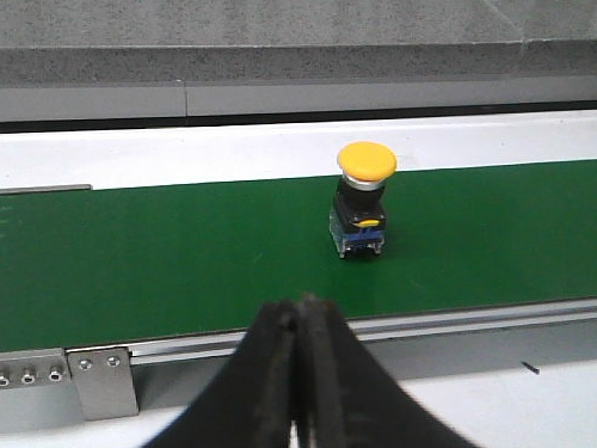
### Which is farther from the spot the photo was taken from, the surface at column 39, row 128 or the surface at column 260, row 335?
Farther: the surface at column 39, row 128

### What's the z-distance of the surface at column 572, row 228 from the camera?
That's 0.442 meters.

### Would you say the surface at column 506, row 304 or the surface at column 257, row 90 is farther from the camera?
The surface at column 257, row 90 lies farther out.

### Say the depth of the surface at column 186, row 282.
Its depth is about 0.381 meters.

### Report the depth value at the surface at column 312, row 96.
I'd say 0.655 meters.

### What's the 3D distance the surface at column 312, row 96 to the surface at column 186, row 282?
It comes to 0.340 meters.

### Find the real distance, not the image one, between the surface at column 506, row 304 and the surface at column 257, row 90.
I get 0.371 meters.

